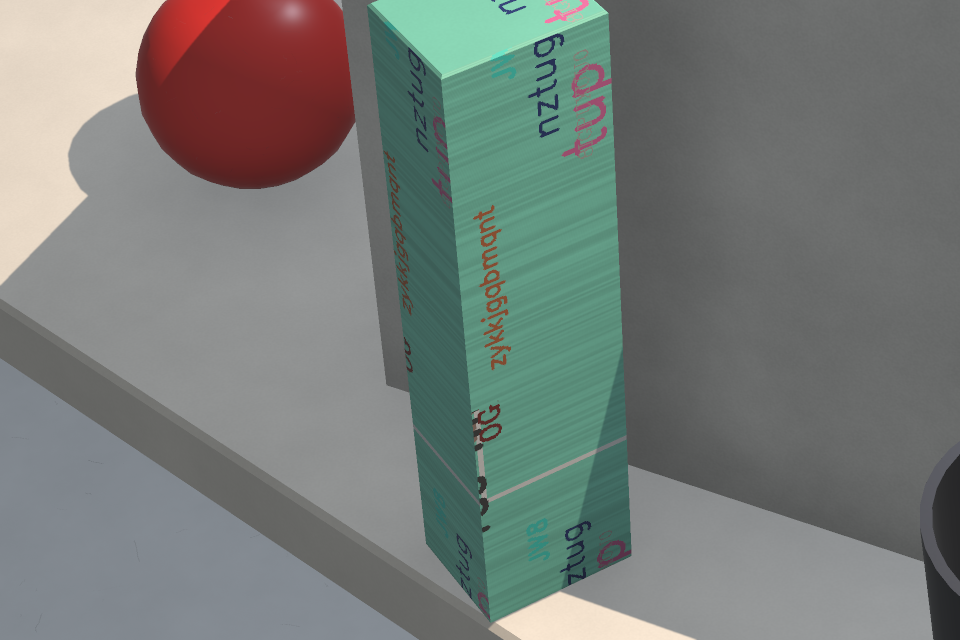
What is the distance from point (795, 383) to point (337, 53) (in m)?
0.218

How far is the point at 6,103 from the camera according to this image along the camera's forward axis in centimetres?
102.8

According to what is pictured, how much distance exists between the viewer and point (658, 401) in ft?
2.779

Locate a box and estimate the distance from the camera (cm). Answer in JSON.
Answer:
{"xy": [508, 285], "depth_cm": 75.1}

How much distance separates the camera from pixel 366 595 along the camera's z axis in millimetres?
871

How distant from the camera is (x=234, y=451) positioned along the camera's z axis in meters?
0.887

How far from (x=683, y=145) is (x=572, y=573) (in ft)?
0.440

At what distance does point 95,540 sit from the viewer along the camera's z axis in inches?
80.42

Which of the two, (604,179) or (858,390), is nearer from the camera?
(604,179)

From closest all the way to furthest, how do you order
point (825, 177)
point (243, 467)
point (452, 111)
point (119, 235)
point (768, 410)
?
1. point (452, 111)
2. point (825, 177)
3. point (768, 410)
4. point (243, 467)
5. point (119, 235)

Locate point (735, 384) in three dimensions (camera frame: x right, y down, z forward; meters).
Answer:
(0.073, 0.018, 0.827)

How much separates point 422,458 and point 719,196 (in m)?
0.116

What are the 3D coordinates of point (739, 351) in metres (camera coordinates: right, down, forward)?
(0.073, 0.009, 0.817)

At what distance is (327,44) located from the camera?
3.104 feet

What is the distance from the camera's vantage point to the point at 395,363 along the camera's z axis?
2.939 ft

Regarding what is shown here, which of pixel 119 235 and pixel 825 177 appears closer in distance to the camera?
pixel 825 177

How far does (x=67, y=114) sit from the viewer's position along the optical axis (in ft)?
3.348

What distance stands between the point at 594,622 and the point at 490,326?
0.369 feet
